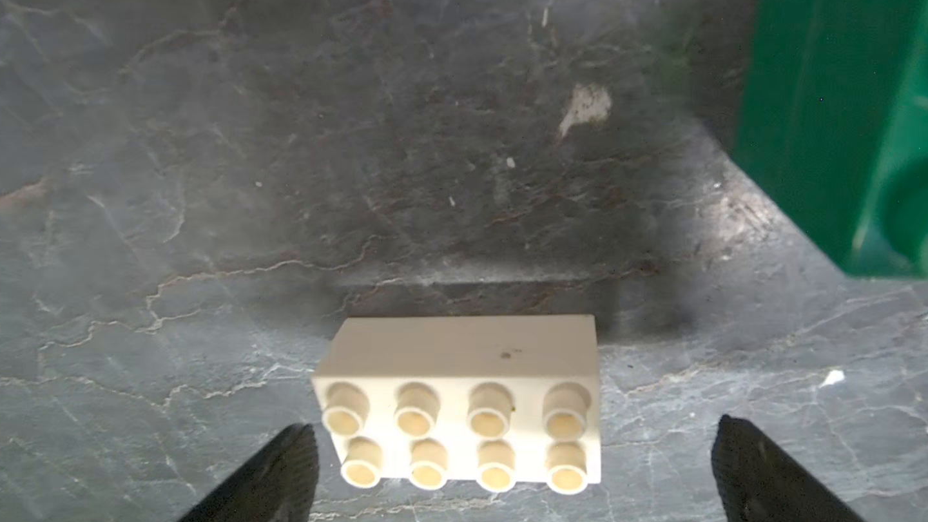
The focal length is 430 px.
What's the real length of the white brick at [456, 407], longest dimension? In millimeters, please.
60 mm
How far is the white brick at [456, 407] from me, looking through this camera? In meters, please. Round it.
0.09 m
